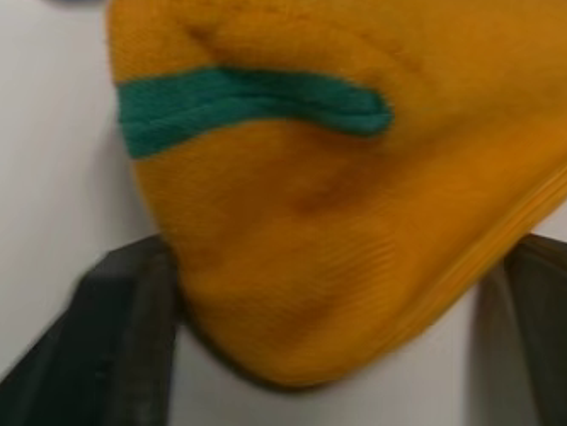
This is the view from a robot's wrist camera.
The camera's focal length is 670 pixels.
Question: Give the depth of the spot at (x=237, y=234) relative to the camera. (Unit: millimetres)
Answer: 83 mm

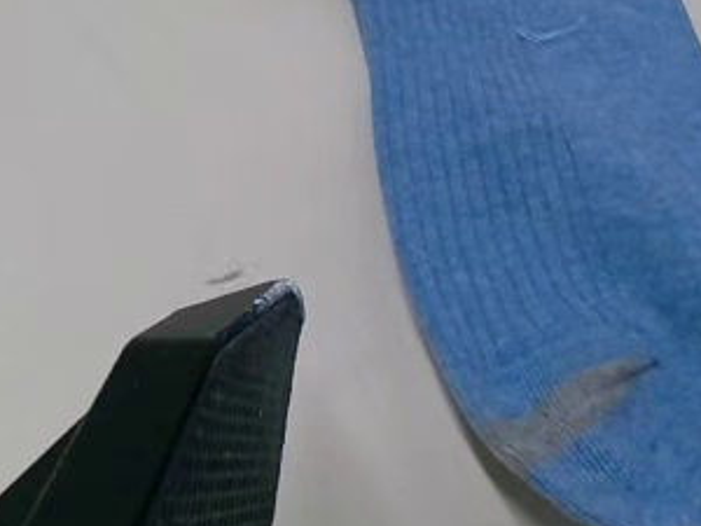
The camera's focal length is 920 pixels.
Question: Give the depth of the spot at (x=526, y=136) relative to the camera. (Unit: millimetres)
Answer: 175 mm

